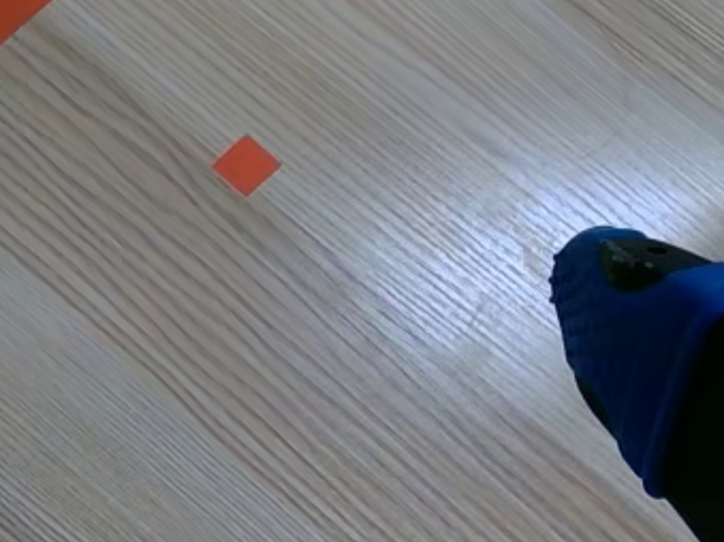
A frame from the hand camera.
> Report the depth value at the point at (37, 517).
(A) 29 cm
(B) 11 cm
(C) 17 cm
(A) 29 cm
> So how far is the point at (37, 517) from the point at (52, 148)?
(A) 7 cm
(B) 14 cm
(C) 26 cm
(B) 14 cm
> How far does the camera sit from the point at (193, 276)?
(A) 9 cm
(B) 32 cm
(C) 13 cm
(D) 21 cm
(B) 32 cm
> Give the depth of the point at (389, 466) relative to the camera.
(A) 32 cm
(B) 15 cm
(A) 32 cm
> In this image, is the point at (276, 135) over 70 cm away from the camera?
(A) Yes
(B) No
(B) No
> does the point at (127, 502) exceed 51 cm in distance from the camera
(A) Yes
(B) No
(B) No
